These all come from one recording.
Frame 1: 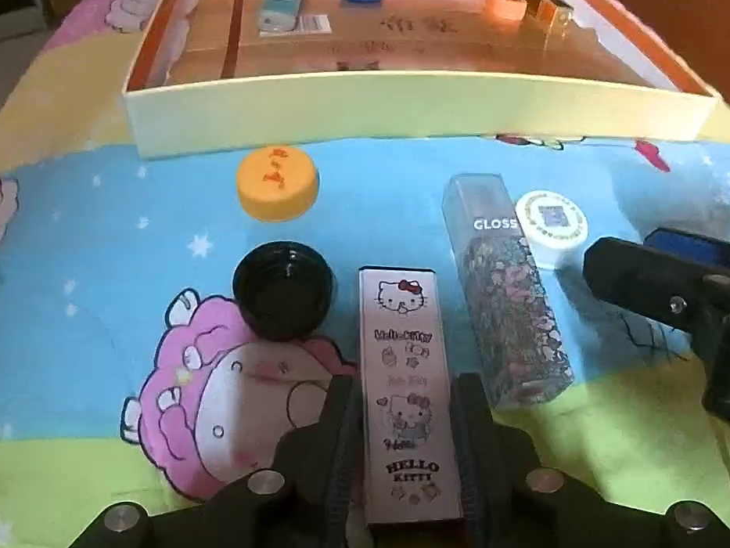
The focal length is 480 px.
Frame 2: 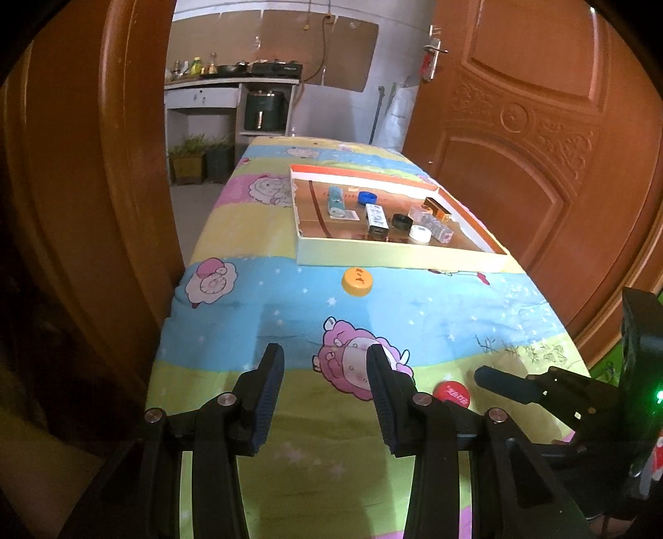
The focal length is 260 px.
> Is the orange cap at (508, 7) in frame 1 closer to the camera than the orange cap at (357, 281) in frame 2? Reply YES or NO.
NO
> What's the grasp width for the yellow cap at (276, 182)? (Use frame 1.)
about 3.0 cm
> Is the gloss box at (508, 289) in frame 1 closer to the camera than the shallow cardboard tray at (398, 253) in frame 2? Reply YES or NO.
YES
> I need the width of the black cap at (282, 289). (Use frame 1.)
about 3.0 cm
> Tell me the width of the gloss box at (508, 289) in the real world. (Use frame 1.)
about 2.5 cm
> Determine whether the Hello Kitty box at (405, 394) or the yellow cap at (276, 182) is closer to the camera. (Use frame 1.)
the Hello Kitty box
